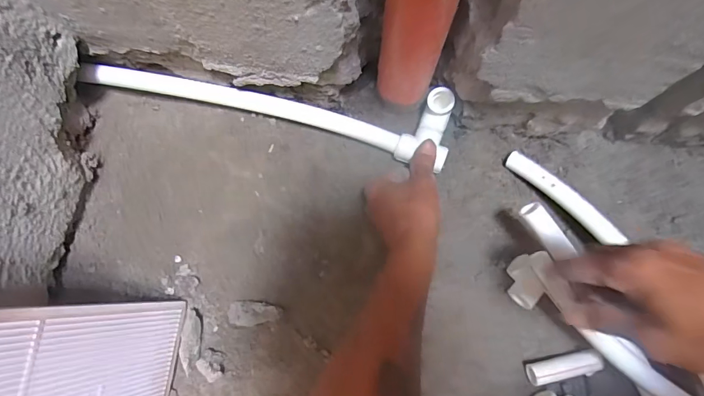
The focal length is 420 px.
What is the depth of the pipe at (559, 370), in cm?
42.1
